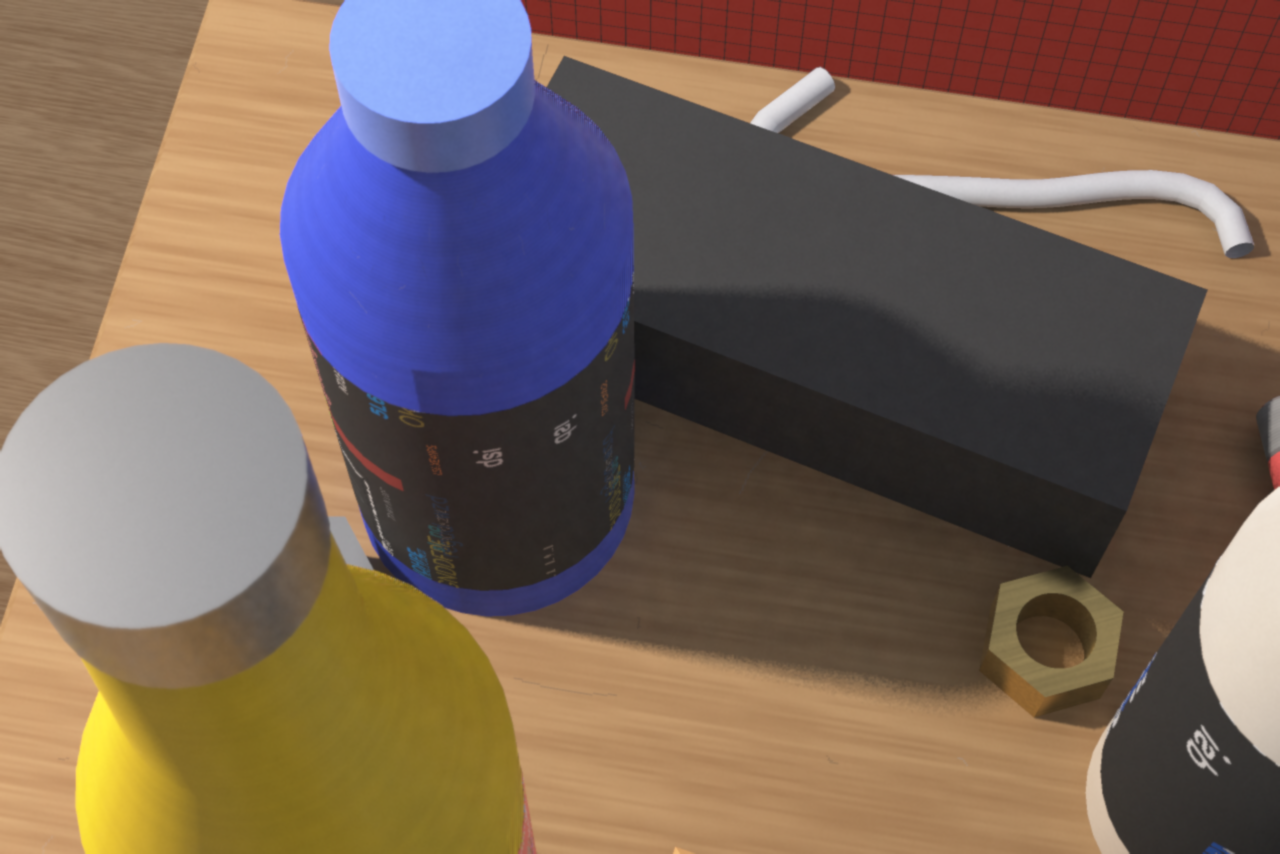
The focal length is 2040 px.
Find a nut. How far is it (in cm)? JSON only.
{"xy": [1067, 607], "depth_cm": 42.7}
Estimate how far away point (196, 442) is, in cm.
19.6
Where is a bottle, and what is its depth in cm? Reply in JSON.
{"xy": [468, 305], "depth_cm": 32.6}
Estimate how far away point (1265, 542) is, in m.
0.31
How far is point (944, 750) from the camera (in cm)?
42.2
